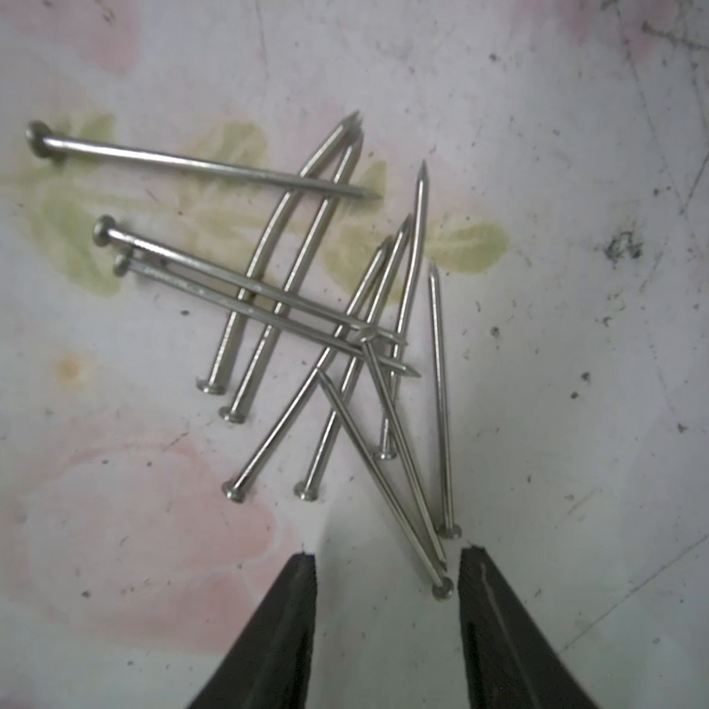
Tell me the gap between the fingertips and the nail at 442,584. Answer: That's about 37 millimetres.
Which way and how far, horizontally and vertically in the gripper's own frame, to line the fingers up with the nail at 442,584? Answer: Shift 17 millimetres right and 28 millimetres down.
